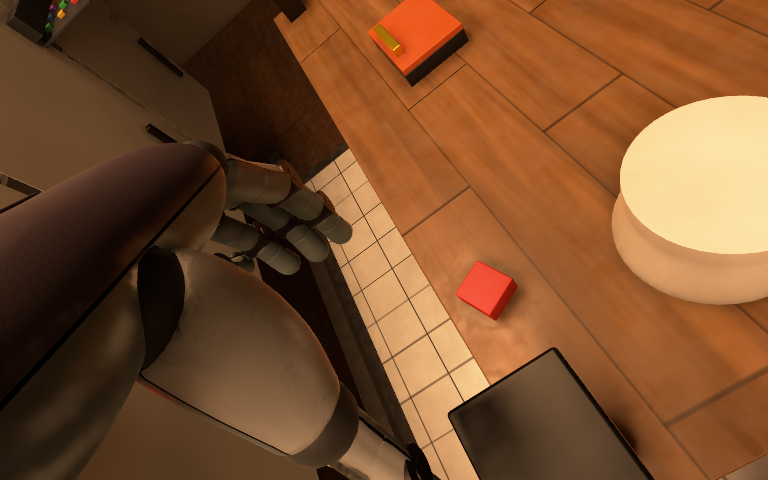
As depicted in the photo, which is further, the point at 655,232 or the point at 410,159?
the point at 410,159

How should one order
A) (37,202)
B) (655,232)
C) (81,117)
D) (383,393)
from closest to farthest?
1. (37,202)
2. (655,232)
3. (81,117)
4. (383,393)

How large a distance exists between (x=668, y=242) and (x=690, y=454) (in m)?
0.19

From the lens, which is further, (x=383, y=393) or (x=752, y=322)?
(x=383, y=393)

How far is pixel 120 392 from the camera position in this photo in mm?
64

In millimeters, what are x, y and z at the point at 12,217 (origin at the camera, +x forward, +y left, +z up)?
(68, 61, 4)

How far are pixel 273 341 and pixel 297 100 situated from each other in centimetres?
249.5

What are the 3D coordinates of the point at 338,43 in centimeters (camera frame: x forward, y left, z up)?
(88.6, 9.7, 42.0)

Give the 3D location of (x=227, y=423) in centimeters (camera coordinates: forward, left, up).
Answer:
(8.7, 3.3, -3.8)

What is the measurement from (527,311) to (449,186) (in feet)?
0.70

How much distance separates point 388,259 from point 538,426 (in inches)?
58.17

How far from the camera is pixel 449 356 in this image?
4.436 ft

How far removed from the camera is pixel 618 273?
0.45m

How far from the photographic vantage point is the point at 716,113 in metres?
0.36

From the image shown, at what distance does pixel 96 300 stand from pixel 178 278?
0.02 metres

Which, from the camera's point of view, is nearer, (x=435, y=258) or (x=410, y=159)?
(x=435, y=258)

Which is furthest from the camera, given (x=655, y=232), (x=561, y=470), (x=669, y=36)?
(x=669, y=36)

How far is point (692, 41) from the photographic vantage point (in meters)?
0.51

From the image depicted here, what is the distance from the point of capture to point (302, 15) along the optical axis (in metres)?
1.01

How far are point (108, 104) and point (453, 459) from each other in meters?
1.36

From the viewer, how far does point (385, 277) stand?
1595 mm

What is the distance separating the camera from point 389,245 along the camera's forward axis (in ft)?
5.40

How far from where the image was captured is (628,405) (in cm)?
39.7
